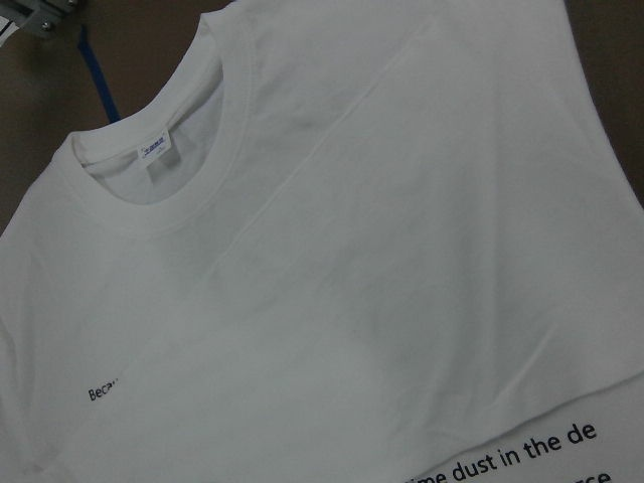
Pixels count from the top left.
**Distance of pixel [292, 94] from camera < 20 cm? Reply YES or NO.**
NO.

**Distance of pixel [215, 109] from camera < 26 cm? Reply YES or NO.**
NO.

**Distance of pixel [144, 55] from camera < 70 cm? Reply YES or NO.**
YES.

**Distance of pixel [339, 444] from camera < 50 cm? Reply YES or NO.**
YES.

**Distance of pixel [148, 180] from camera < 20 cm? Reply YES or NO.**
NO.

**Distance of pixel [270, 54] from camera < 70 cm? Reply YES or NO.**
YES.

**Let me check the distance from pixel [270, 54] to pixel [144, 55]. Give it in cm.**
11.2 cm.

